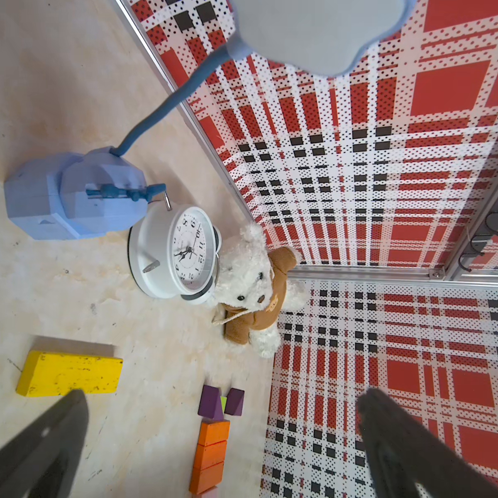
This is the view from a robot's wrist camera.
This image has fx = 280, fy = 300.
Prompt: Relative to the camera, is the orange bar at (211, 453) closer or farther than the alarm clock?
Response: Farther

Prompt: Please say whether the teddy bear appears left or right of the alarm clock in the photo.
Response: Right

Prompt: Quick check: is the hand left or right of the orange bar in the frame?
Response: Right

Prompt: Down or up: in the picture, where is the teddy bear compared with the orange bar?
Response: Up

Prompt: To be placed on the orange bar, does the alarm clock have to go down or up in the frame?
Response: Down

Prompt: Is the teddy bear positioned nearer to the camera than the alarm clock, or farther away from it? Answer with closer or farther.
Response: Farther

